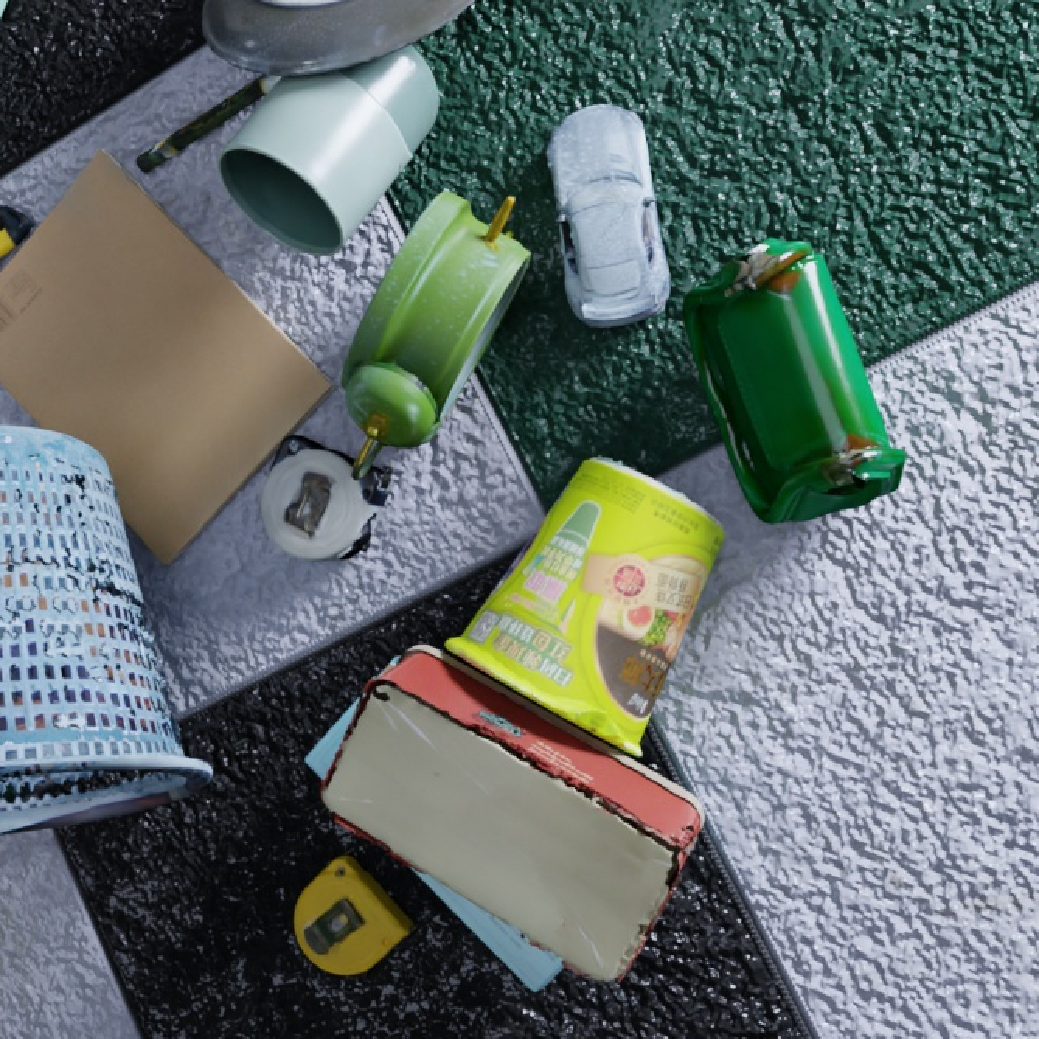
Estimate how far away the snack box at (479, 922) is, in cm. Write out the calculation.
Opposite edges: (329, 728), (536, 992)
True size: about 17.8 cm
Size in the image = sqrt((536 - 329)^2 + (992 - 728)^2) = 335 px
Focal length: about 1430 px
Depth = focal length * true size / size in the image = 1430 * 17.8 / 335 = 76.0 cm
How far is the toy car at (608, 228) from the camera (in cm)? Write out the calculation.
Opposite edges: (587, 106), (625, 324)
True size: about 11.8 cm
Size in the image = sqrt((625 - 587)^2 + (324 - 106)^2) = 221 px
Depth = focal length * true size / size in the image = 1430 * 11.8 / 221 = 76.4 cm
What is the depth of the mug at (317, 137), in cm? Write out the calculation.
Opposite edges: (411, 46), (266, 231)
True size: about 12.9 cm
Size in the image = sqrt((411 - 266)^2 + (231 - 46)^2) = 235 px
Depth = focal length * true size / size in the image = 1430 * 12.9 / 235 = 78.5 cm
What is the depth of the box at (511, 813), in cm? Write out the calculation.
Opposite edges: (349, 719), (669, 900)
True size: about 17.5 cm
Size in the image = sqrt((669 - 349)^2 + (900 - 719)^2) = 368 px
Depth = focal length * true size / size in the image = 1430 * 17.5 / 368 = 68.0 cm
